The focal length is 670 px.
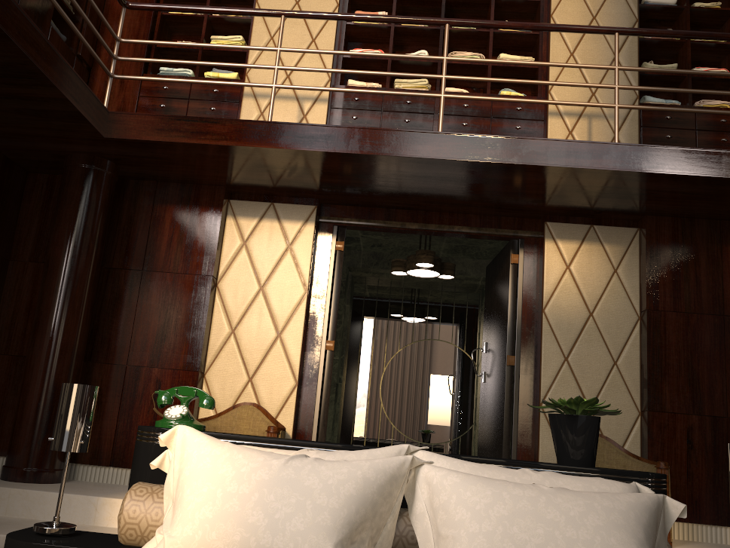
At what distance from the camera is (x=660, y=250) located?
419cm

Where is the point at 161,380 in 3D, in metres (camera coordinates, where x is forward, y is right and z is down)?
(4.10, -1.25, 0.65)

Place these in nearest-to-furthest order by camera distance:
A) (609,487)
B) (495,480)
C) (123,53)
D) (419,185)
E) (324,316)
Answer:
1. (495,480)
2. (609,487)
3. (419,185)
4. (324,316)
5. (123,53)

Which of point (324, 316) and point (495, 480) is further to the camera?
point (324, 316)

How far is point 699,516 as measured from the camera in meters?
3.81

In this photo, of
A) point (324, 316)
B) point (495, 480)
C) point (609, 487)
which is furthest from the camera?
point (324, 316)

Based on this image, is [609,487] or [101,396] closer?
[609,487]

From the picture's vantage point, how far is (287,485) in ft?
3.97

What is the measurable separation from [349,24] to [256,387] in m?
2.70

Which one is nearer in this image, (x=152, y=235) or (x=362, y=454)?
(x=362, y=454)

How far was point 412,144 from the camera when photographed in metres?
3.71

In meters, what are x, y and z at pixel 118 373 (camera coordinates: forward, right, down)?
(4.11, -1.52, 0.62)

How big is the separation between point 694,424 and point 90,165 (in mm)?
3914

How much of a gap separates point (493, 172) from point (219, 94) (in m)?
2.09

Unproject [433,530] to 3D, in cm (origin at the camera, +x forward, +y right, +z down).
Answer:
(126, 13, 48)

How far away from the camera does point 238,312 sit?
4.27 m

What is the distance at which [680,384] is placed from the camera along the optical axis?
3.99m

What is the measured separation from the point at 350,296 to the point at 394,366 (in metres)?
0.75

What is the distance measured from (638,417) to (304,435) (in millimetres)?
2046

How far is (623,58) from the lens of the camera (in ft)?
15.1

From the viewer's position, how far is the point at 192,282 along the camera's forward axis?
4235 millimetres

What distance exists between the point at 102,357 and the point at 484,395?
2.64 meters

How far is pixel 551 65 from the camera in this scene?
384 centimetres
